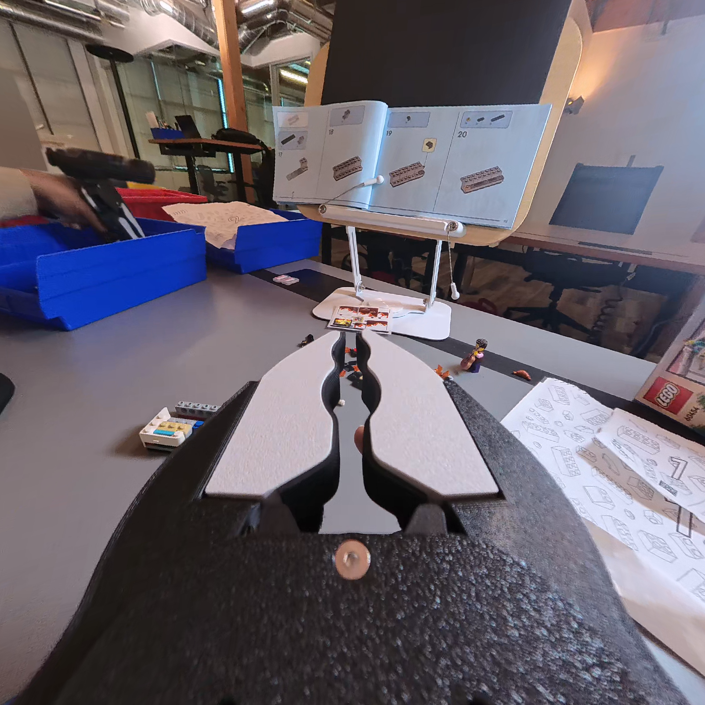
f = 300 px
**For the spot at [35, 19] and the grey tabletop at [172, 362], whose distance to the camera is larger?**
the spot at [35, 19]

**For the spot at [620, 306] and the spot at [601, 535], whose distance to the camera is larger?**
the spot at [620, 306]

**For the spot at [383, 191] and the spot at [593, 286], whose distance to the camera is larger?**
the spot at [593, 286]

